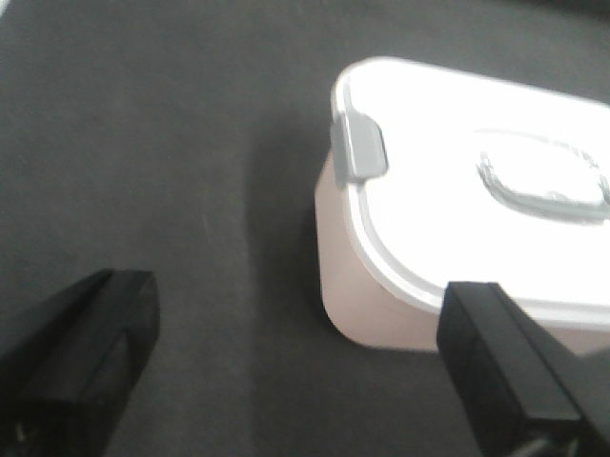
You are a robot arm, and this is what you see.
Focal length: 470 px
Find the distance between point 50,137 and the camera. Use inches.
18.5 in
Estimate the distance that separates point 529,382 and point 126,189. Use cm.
42.6 cm
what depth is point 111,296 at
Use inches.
4.1 in
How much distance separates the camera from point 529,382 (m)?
0.081 m
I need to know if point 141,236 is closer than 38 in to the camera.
Yep
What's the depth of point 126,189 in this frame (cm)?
45.3 cm
